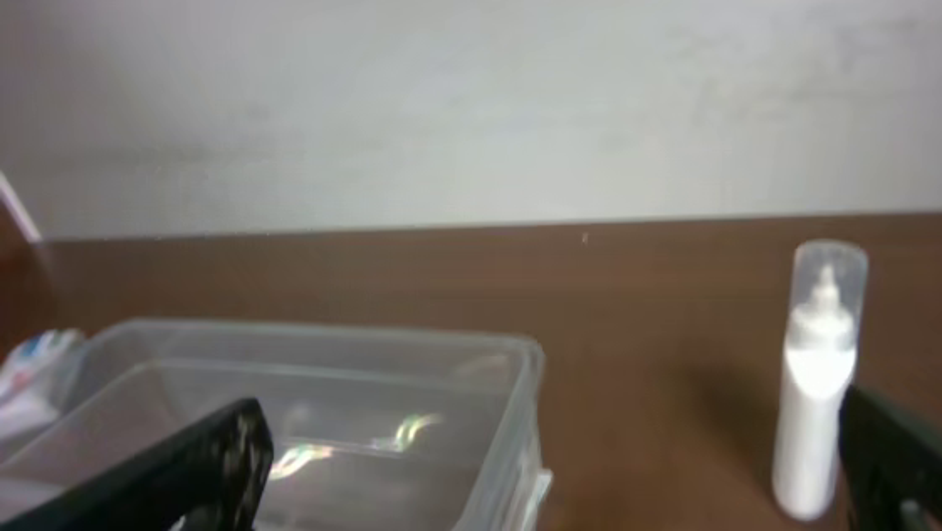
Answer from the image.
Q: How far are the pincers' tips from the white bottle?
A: 205 mm
